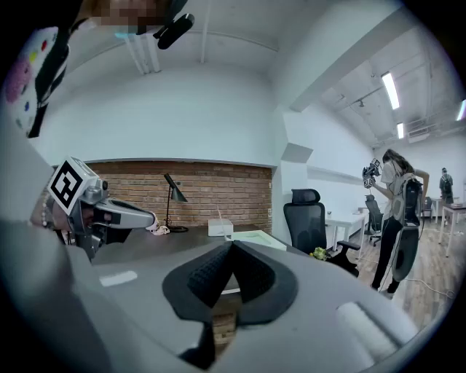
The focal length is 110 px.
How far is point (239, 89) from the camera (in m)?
1.218
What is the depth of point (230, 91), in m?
1.183
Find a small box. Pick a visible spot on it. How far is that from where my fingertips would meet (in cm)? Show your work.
Where the fingertips would meet: pixel (225, 238), depth ≈ 10.7 cm
Small box: pixel (217, 226), depth ≈ 86.1 cm
Forward = object depth - fingertip depth = 86.1 - 10.7 = 75.4 cm
Right of the fingertips ≈ -11.1 cm
Down from the fingertips ≈ 27.2 cm
Total distance = √(forward² + right² + down²) = √(75.4² + (-11.1)² + 27.2²) = 80.9 cm
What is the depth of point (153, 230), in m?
0.808
